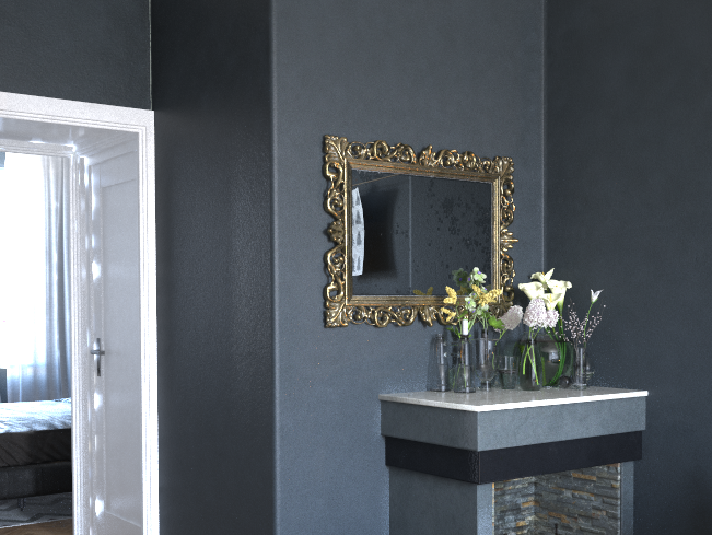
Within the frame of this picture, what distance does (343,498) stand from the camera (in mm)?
3938

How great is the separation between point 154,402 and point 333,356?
45.9 inches

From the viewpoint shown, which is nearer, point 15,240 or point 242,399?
point 242,399

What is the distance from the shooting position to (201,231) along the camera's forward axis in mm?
4293

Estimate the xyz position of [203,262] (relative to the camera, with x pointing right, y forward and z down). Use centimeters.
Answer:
(-66, 427, -2)

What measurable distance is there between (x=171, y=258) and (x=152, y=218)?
0.26 metres

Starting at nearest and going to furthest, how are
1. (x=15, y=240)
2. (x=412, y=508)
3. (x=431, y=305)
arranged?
(x=412, y=508) → (x=431, y=305) → (x=15, y=240)

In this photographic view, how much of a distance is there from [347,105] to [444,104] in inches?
20.8

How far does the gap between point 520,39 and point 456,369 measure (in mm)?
1615

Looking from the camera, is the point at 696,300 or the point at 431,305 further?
the point at 431,305

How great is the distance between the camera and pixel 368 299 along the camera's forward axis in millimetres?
4006

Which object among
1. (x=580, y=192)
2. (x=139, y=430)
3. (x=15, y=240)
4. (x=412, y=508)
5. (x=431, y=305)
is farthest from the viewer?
(x=15, y=240)

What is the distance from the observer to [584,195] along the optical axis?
4460 millimetres

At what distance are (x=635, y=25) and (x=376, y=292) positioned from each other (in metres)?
1.63

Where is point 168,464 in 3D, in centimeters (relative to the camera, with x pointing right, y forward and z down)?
(-88, 455, 93)

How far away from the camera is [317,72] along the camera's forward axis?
3.94 metres

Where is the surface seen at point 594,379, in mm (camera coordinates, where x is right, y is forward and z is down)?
(1090, 4377, 509)

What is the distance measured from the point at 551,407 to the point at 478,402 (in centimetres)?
32

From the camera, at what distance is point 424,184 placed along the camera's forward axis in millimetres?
4212

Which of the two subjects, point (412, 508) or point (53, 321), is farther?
point (53, 321)

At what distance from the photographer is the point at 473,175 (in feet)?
14.3

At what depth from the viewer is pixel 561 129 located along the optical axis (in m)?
4.59

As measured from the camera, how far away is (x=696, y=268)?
156 inches
